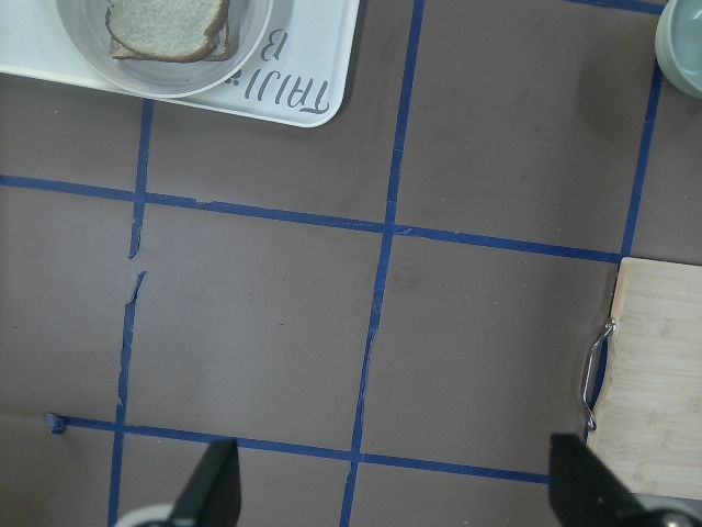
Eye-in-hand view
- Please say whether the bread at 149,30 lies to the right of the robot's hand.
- no
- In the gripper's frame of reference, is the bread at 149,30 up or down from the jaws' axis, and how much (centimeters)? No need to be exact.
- It's 23 cm up.
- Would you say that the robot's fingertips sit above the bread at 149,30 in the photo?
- No.
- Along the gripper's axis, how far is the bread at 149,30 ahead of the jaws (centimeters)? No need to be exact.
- Around 31 cm forward.
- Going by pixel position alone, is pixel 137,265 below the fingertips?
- No.
